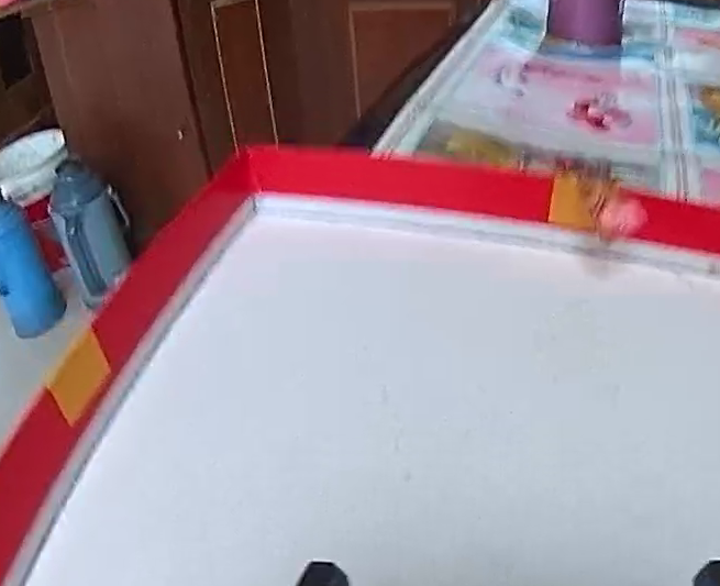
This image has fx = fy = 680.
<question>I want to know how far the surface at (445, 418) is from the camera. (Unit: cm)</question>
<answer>18.8 cm.</answer>
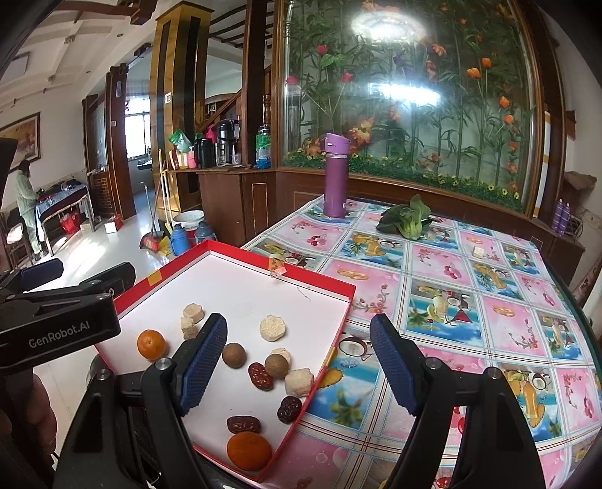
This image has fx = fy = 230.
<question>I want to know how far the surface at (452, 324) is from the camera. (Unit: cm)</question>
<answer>26.4 cm.</answer>
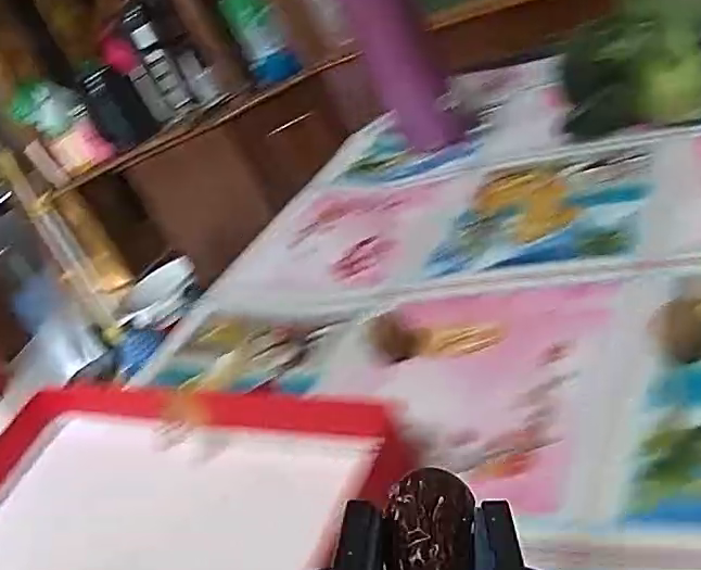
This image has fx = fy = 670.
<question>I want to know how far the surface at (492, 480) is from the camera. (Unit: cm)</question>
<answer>22.3 cm.</answer>
